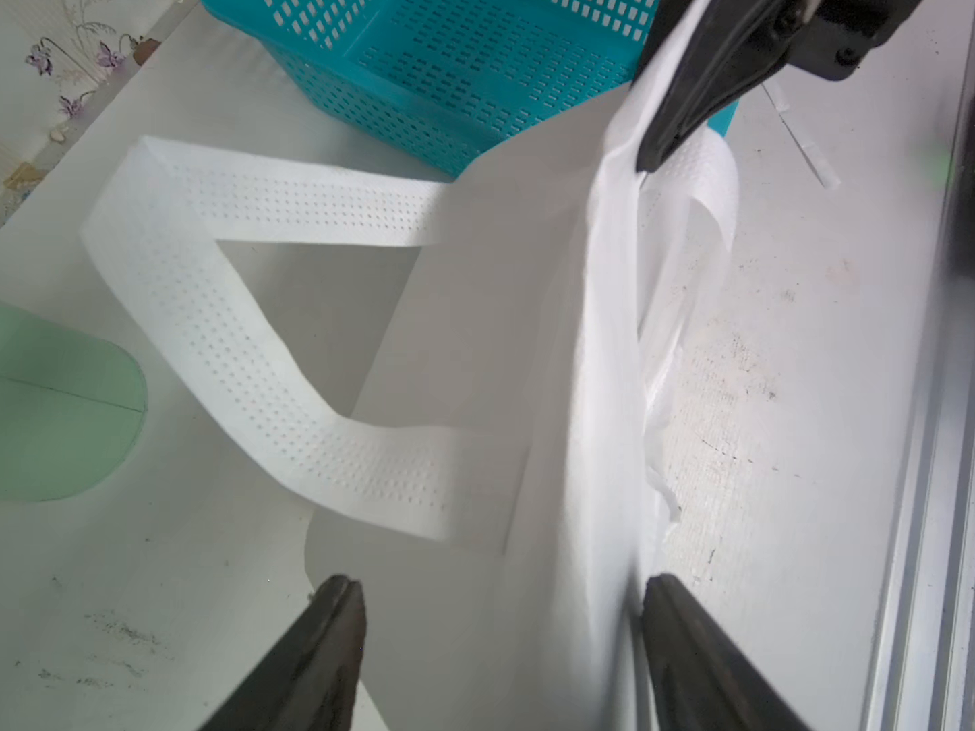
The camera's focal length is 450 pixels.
Q: How far must the fingertips go to be at the green cup at (5, 402)?
A: about 11.1 inches
